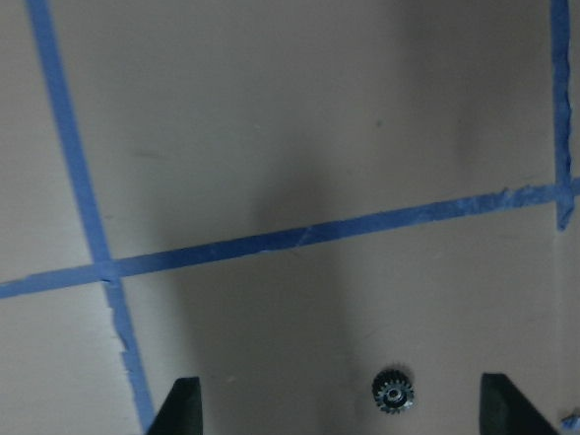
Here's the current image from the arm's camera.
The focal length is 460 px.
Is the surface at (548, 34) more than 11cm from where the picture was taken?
yes
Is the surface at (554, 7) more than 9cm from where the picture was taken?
yes
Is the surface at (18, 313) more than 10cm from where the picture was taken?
yes
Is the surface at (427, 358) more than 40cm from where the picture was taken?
no
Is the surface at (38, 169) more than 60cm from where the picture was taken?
no
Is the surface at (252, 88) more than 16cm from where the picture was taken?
yes
